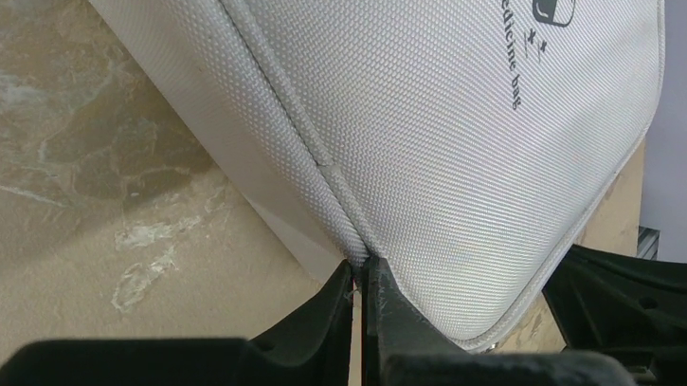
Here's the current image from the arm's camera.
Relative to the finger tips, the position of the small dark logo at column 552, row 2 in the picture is higher.
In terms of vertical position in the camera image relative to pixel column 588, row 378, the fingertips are further up.
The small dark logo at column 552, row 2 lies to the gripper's right.
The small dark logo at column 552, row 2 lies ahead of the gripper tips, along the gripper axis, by 3.5 inches.
